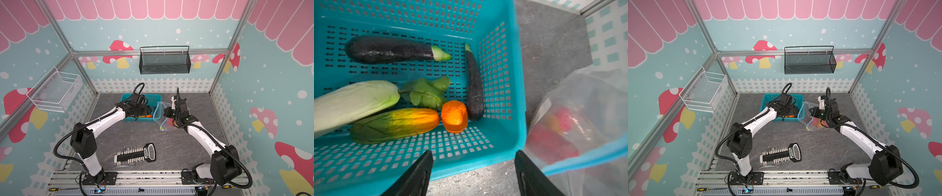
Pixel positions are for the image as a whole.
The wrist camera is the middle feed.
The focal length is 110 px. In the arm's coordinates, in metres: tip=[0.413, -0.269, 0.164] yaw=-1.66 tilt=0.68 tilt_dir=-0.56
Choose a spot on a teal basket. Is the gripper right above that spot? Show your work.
Teal basket: at (520, 102)
Going straight down, the gripper lands at: (451, 134)
Offset right in the image ~ 0.100 m
Offset up in the image ~ 0.049 m
Image right, in the arm's axes = (cos(yaw), sin(yaw)) = (cos(-1.66), sin(-1.66)) = (-0.089, -0.996)
Image up, in the arm's axes = (-sin(yaw), cos(yaw)) = (0.996, -0.089)
Move = offset right * image right + offset up * image up = 0.100 * (-0.089, -0.996) + 0.049 * (0.996, -0.089) = (0.040, -0.104) m
Target = tip + move = (0.413, -0.269) + (0.040, -0.104) = (0.453, -0.373) m
Length of the move = sqrt(0.040**2 + (-0.104)**2) = 0.111 m
Lined up (within 0.02 m)? 0.111 >= 0.02, so no
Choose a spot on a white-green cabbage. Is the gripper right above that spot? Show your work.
White-green cabbage: at (353, 102)
Going straight down, the gripper lands at: (451, 134)
Offset right in the image ~ -0.135 m
Offset up in the image ~ 0.049 m
Image right, in the arm's axes = (cos(yaw), sin(yaw)) = (cos(-1.66), sin(-1.66)) = (-0.089, -0.996)
Image up, in the arm's axes = (-sin(yaw), cos(yaw)) = (0.996, -0.089)
Move = offset right * image right + offset up * image up = -0.135 * (-0.089, -0.996) + 0.049 * (0.996, -0.089) = (0.061, 0.130) m
Target = tip + move = (0.413, -0.269) + (0.061, 0.130) = (0.474, -0.139) m
Length of the move = sqrt(0.061**2 + 0.130**2) = 0.144 m
Lined up (within 0.02 m)? 0.144 >= 0.02, so no
